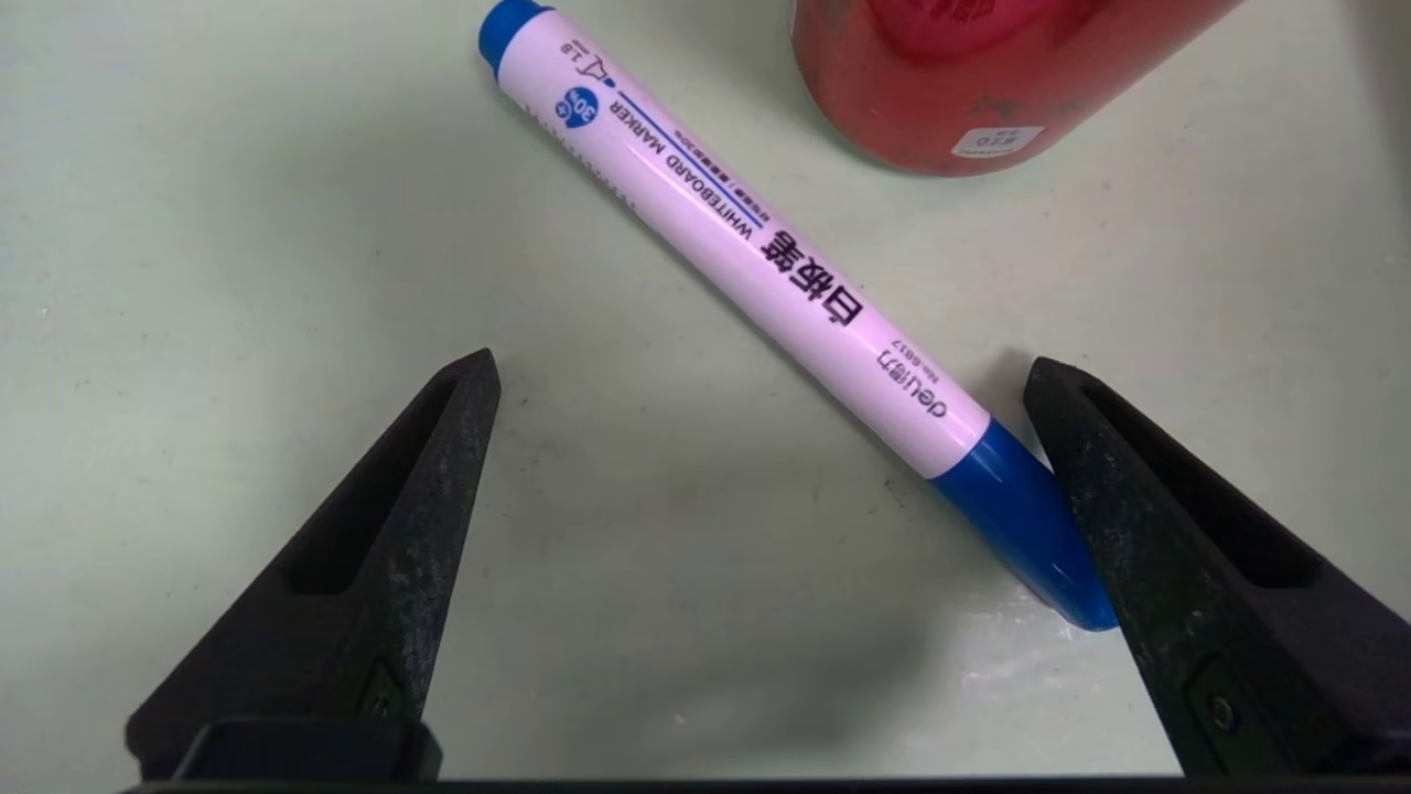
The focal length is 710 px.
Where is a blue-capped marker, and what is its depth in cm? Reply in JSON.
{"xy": [749, 265], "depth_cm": 11.6}
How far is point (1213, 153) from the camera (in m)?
0.126
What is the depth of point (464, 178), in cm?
13.1
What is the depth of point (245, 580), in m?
0.134
